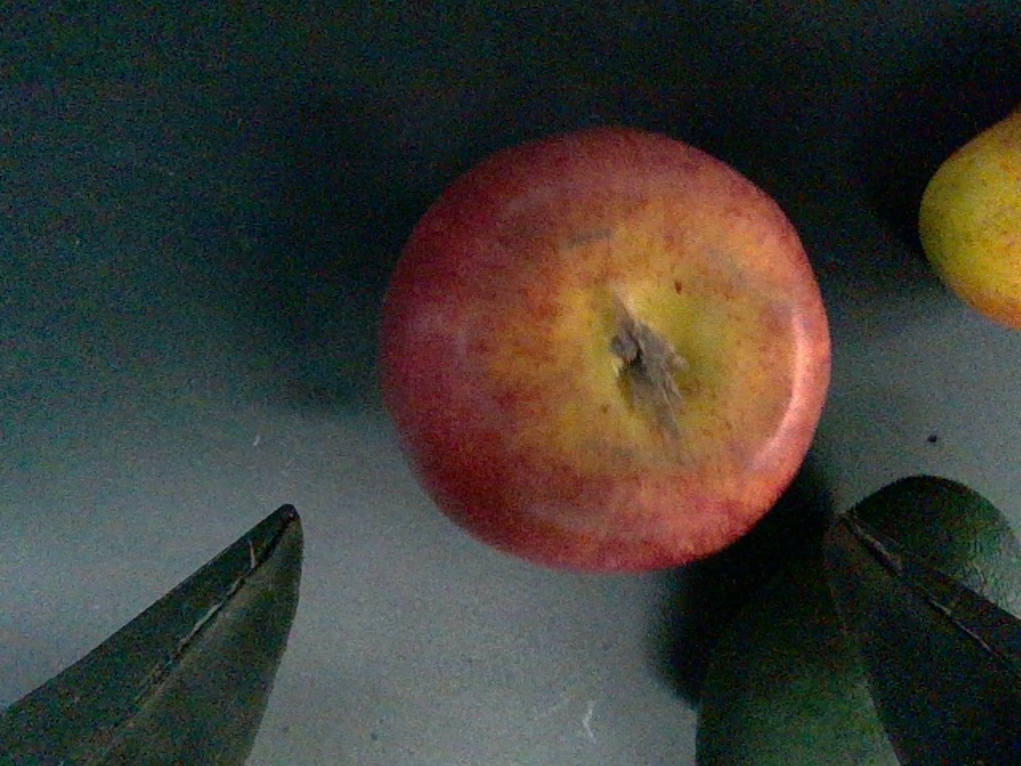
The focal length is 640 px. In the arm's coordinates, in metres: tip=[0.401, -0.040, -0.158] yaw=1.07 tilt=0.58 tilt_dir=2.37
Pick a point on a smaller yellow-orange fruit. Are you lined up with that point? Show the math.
Smaller yellow-orange fruit: pixel (977, 217)
Going straight down, the gripper lands at: (560, 533)
Offset right in the image ≈ 0.090 m
Offset up in the image ≈ 0.061 m
Image right, in the arm's axes = (cos(yaw), sin(yaw)) = (cos(1.07), sin(1.07)) = (0.480, 0.877)
Image up, in the arm's axes = (-sin(yaw), cos(yaw)) = (-0.877, 0.480)
Move = offset right · image right + offset up · image up = 0.090 · (0.480, 0.877) + 0.061 · (-0.877, 0.480) = (-0.010, 0.108) m
Goal = tip + move = (0.401, -0.040) + (-0.010, 0.108) = (0.391, 0.068) m
Length of the move = √((-0.010)² + 0.108²) = 0.108 m
Lined up (within 0.02 m)? 0.108 ≥ 0.02, so no
